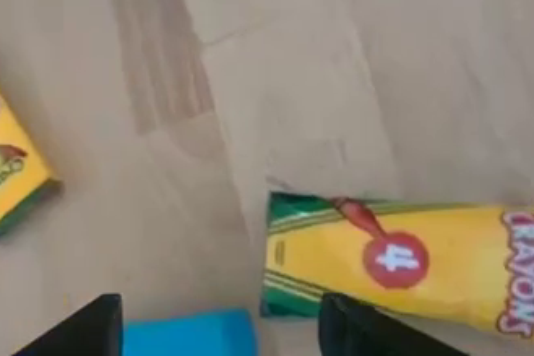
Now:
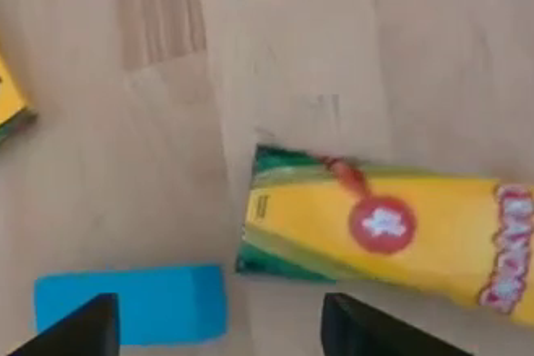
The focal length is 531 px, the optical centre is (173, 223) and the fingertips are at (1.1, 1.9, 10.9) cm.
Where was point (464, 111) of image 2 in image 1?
[465, 144]
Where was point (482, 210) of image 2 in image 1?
[491, 237]
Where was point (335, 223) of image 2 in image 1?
[350, 262]
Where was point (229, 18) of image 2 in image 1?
[233, 78]
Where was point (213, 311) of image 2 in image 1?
[243, 354]
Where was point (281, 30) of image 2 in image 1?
[282, 84]
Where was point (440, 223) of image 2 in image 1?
[452, 253]
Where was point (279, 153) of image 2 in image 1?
[292, 200]
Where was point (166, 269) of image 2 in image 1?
[194, 317]
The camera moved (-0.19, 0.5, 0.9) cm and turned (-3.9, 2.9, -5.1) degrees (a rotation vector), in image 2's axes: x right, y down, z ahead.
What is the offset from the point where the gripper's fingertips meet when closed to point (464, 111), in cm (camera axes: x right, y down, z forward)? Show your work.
In image 1: (465, 144)
Lens distortion: small
With the camera's turn undone = (465, 144) rotated by (3.9, -2.9, 5.1) degrees = (441, 134)
Shift in x = 441 - 464 = -23 px
Pixels from centre = 441 - 173 = 268 px
Depth = (focal length × move right - pixels from centre × move ahead) / shift = (531 × (-0.19) - 268 × 0.9) / (-23) = (-100.89 - 241.2) / (-23) = -342.09 / (-23) = 14.9 cm
Right of the camera = (x - centre x) × depth / focal length = (464 - 173) × 14.9 / 531 = 8.2 cm
Down from the camera = (y - centre y) × depth / focal length = (111 - 223) × 14.9 / 531 = -3.1 cm
Offset = (right, down, depth) - fingertips = (8.2, -3.1, 14.9) - (1.1, 1.9, 10.9) = (7.1, -5.0, 4.0) cm
If I closed now, would that point be between the fingertips? no
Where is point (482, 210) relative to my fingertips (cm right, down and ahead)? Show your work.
In image 1: (491, 237)
Lens distortion: small
With the camera's turn undone = (491, 237) rotated by (3.9, -2.9, 5.1) degrees = (454, 227)
Shift in x = 454 - 482 = -28 px
Pixels from centre = 454 - 173 = 281 px
Depth = (focal length × move right - pixels from centre × move ahead) / shift = (531 × (-0.19) - 281 × 0.9) / (-28) = (-100.89 - 252.9) / (-28) = -353.79 / (-28) = 12.6 cm
Right of the camera = (x - centre x) × depth / focal length = (482 - 173) × 12.6 / 531 = 7.3 cm
Down from the camera = (y - centre y) × depth / focal length = (210 - 223) × 12.6 / 531 = -0.3 cm
Offset = (right, down, depth) - fingertips = (7.3, -0.3, 12.6) - (1.1, 1.9, 10.9) = (6.2, -2.2, 1.7) cm
If I closed now, would that point be between the fingertips? no
